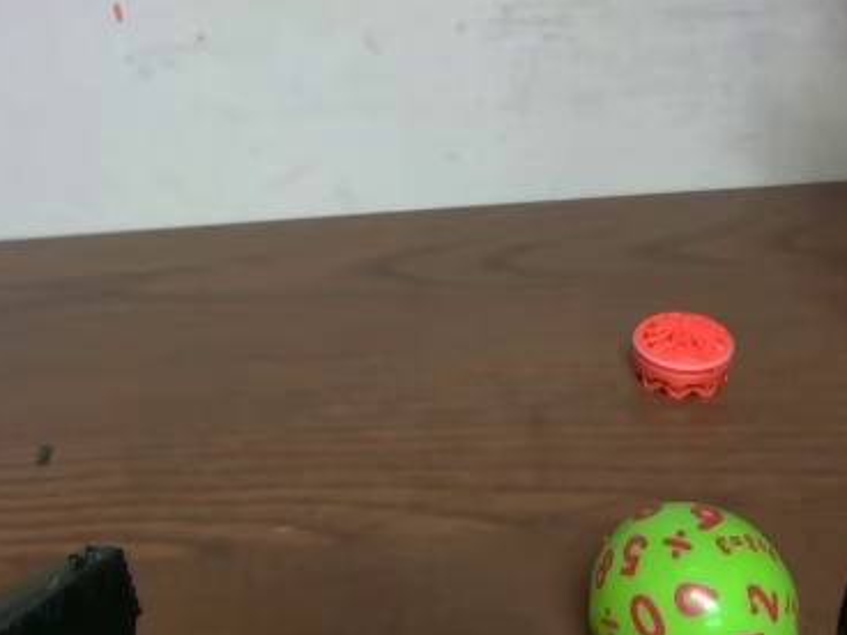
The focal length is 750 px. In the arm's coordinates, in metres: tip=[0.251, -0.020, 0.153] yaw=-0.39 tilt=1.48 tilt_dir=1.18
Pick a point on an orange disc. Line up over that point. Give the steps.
Orange disc: at (682, 341)
Going straight down, the gripper lands: below the image
Error right in the image ~ 0.104 m
Error up in the image ~ 0.265 m
Image right, in the arm's axes = (cos(yaw), sin(yaw)) = (cos(-0.39), sin(-0.39)) = (0.925, -0.380)
Image up, in the arm's axes = (-sin(yaw), cos(yaw)) = (0.380, 0.925)
Move = error right * image right + error up * image up = 0.104 * (0.925, -0.380) + 0.265 * (0.380, 0.925) = (0.197, 0.206) m
Goal = tip + move = (0.251, -0.020) + (0.197, 0.206) = (0.448, 0.186) m
Length of the move = sqrt(0.197**2 + 0.206**2) = 0.285 m
Already lined up (within 0.02 m)? 0.285 >= 0.02, so no
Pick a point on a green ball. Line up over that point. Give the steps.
Green ball: at (691, 578)
Going straight down, the gripper lands: below the image
Error right in the image ~ 0.060 m
Error up in the image ~ 0.083 m
Image right, in the arm's axes = (cos(yaw), sin(yaw)) = (cos(-0.39), sin(-0.39)) = (0.925, -0.380)
Image up, in the arm's axes = (-sin(yaw), cos(yaw)) = (0.380, 0.925)
Move = error right * image right + error up * image up = 0.060 * (0.925, -0.380) + 0.083 * (0.380, 0.925) = (0.087, 0.054) m
Goal = tip + move = (0.251, -0.020) + (0.087, 0.054) = (0.338, 0.034) m
Length of the move = sqrt(0.087**2 + 0.054**2) = 0.102 m
Already lined up (within 0.02 m)? 0.102 >= 0.02, so no
